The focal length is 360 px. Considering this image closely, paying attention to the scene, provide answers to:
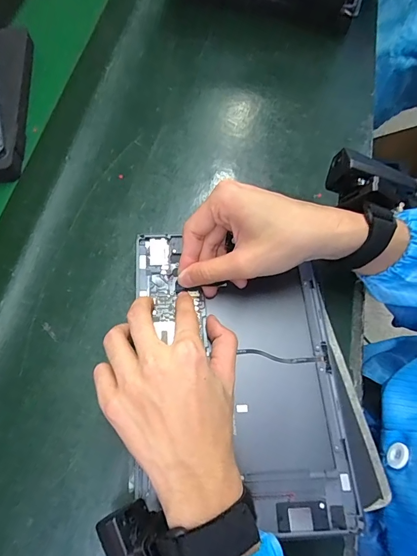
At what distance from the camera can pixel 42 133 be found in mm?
442

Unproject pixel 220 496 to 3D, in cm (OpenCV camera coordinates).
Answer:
(0.6, 13.8, 21.9)

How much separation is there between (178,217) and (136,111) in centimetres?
17.3

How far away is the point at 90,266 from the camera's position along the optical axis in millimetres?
363

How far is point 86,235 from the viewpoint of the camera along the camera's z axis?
379mm

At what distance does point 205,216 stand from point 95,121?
247mm

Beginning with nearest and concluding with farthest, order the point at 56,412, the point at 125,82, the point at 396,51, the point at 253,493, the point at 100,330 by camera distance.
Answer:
1. the point at 253,493
2. the point at 56,412
3. the point at 100,330
4. the point at 125,82
5. the point at 396,51

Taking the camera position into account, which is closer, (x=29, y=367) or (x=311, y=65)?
(x=29, y=367)

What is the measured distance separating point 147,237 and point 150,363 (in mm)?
153

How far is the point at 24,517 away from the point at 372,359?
405 millimetres

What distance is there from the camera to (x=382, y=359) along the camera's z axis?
0.45 meters

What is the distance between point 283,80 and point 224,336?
381 millimetres

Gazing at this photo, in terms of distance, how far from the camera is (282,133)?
0.46 m

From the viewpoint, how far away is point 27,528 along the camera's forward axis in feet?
0.86

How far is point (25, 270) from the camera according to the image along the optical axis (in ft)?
1.16

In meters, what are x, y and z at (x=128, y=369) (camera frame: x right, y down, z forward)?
(-0.057, 0.065, 0.244)

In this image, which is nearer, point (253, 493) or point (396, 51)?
point (253, 493)

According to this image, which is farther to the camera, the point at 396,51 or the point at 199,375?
the point at 396,51

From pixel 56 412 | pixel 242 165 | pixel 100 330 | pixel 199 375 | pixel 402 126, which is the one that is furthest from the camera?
pixel 402 126

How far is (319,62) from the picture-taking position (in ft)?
1.69

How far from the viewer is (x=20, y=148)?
0.41m

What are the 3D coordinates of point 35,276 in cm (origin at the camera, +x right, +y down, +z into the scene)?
(-17.8, 0.0, 35.1)

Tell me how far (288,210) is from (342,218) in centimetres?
4.5
